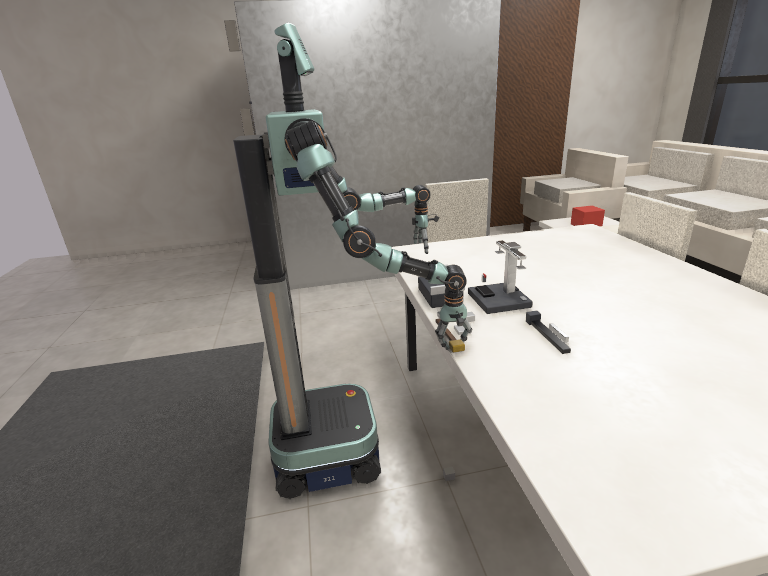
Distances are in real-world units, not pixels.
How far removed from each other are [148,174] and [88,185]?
631mm

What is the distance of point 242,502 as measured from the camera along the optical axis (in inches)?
71.19

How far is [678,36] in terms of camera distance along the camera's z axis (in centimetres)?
524.7

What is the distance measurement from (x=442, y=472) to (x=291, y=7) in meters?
3.134

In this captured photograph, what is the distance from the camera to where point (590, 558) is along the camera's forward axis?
2.569 ft

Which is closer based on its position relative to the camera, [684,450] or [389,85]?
[684,450]

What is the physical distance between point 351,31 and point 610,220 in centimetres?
264.4

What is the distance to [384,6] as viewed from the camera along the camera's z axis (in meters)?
3.141

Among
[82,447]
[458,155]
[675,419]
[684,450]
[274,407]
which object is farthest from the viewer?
[458,155]

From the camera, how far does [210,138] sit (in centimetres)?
474.1

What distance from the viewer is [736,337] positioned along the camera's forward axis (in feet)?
4.637

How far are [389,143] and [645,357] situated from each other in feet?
8.872

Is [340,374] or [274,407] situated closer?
[274,407]

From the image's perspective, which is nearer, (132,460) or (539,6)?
(132,460)

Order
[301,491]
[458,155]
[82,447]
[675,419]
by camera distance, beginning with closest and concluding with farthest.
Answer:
[675,419] < [301,491] < [82,447] < [458,155]

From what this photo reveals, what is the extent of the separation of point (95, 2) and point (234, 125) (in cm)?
157.0

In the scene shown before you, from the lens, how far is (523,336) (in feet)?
4.886

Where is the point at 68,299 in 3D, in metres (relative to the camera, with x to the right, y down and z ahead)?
(-2.863, 0.104, 3.926)

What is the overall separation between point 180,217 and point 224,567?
14.047 feet

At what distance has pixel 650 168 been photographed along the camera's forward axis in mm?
4513

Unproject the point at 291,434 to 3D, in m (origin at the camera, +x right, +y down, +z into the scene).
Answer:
(-0.388, 0.615, 1.815)

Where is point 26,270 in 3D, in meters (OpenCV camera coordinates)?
(-3.900, -0.191, 4.719)

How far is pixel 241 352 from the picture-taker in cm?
289.3
